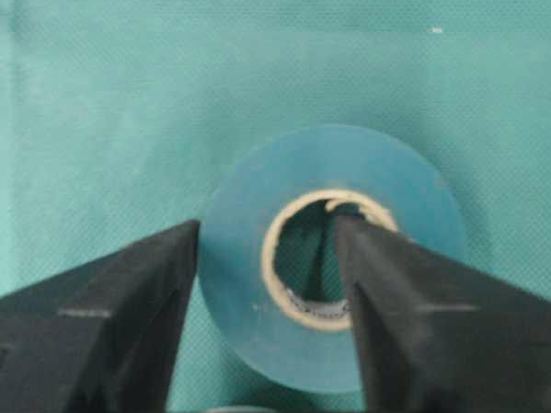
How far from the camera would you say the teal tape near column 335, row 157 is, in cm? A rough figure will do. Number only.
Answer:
15
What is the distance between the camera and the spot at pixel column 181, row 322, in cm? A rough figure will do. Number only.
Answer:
14
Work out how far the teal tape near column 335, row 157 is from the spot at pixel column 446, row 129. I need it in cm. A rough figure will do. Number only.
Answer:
4
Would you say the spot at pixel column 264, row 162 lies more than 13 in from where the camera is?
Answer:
No
